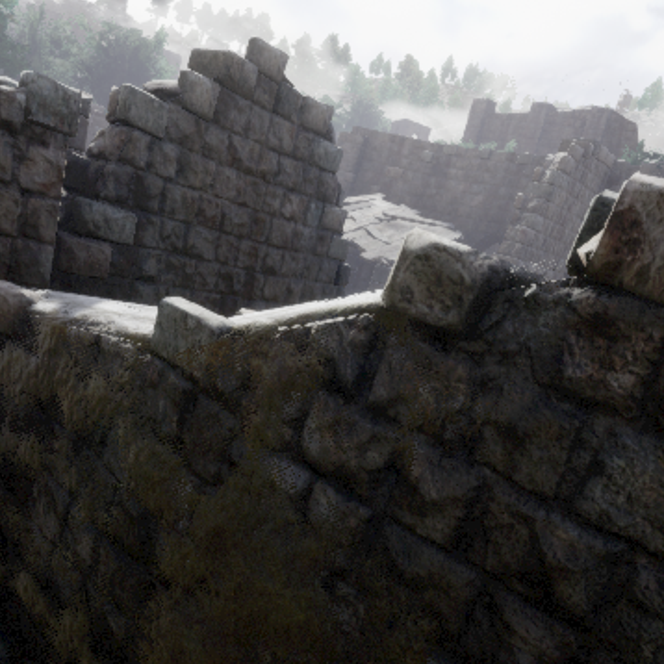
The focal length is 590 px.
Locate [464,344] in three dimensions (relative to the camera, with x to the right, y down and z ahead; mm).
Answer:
(556, 67, 2582)

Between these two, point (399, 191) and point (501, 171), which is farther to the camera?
point (399, 191)

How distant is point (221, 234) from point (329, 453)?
5.88 meters

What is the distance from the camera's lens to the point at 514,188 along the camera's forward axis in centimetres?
2272

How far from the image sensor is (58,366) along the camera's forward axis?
4238mm

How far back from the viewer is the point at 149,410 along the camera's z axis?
12.3 feet

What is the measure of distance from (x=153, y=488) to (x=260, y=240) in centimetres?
578

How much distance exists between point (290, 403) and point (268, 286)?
6.41m

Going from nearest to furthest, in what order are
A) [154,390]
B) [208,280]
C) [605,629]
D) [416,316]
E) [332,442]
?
1. [605,629]
2. [416,316]
3. [332,442]
4. [154,390]
5. [208,280]

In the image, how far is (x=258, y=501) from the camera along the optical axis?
3.15 metres

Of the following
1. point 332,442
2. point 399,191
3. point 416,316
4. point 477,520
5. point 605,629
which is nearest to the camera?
point 605,629

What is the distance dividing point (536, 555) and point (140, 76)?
52046mm

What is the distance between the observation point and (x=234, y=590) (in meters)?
3.21

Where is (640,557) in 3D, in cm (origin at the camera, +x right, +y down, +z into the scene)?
(113, 83, 215)

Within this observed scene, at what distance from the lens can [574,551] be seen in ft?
7.46

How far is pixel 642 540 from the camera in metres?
2.15

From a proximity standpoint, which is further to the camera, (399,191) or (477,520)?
(399,191)

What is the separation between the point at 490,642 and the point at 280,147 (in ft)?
24.6

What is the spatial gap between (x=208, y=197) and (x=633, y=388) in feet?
21.6

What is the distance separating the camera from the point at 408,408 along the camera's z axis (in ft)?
8.86

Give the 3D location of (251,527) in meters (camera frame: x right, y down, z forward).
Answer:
(-0.45, 1.10, 3.17)

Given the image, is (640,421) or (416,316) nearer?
(640,421)

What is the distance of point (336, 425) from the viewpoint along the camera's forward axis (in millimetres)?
2911
